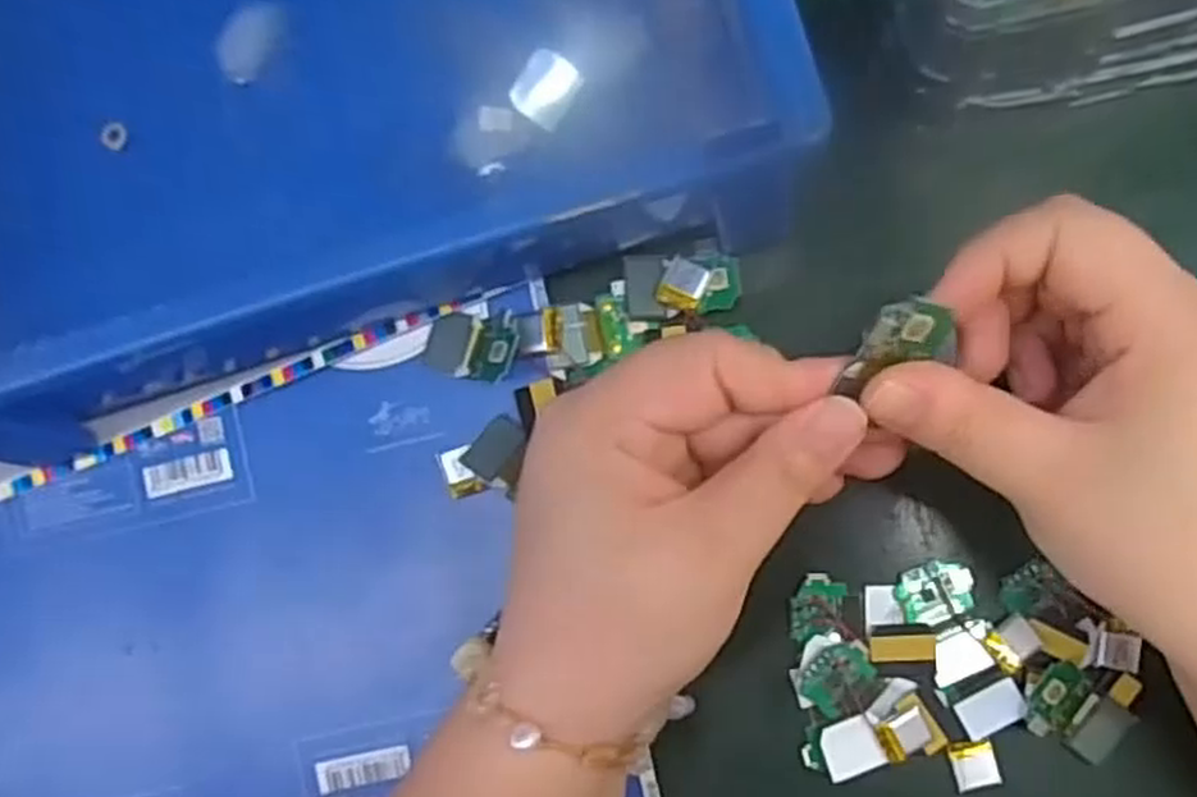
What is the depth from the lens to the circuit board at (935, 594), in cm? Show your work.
Edges: (894, 592), (974, 592)
Real span parallel to the image plane ≈ 2.7 cm
Apparent span = 974 - 894 = 80 px
Focal length ≈ 940 px
Distance = focal length * real span / apparent span = 940 * 2.7 / 80 = 31.7 cm
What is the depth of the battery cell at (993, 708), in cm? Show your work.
Edges: (960, 725), (1022, 693)
Real span parallel to the image plane ≈ 2.3 cm
Apparent span = sqrt((1022 - 960)^2 + (725 - 693)^2) = 70 px
Distance = focal length * real span / apparent span = 940 * 2.3 / 70 = 30.9 cm
